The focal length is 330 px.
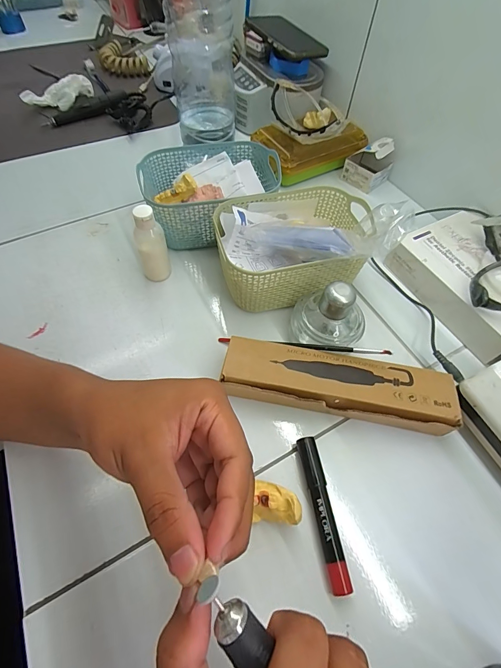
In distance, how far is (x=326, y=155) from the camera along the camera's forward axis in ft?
1.623

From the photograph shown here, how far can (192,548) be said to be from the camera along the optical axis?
0.533 ft

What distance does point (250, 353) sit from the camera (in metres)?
0.327

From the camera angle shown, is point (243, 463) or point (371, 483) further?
point (371, 483)

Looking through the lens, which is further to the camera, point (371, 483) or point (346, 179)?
point (346, 179)

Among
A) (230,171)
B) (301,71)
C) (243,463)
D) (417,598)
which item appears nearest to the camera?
(243,463)

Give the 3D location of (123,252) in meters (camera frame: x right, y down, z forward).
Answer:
(-0.172, -0.114, 0.435)

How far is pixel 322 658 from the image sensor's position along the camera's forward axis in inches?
6.00

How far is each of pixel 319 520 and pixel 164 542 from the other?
0.162 meters

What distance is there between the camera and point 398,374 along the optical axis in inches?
12.67

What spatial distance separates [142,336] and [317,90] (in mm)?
490

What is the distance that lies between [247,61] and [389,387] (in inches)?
23.69

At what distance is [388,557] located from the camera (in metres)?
0.292

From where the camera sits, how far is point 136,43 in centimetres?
77.1

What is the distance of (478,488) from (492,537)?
3.5 centimetres

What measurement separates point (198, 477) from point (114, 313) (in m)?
0.238

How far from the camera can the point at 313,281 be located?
0.353 meters

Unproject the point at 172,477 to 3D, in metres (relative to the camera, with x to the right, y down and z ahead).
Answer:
(-0.040, 0.070, 0.177)

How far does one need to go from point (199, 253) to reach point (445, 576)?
1.318 ft

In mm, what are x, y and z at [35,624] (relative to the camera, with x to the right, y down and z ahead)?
(-155, 205, 262)

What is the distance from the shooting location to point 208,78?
57.6cm

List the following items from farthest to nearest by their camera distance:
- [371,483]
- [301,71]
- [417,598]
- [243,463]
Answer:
[301,71], [371,483], [417,598], [243,463]

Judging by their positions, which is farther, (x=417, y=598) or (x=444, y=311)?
(x=444, y=311)
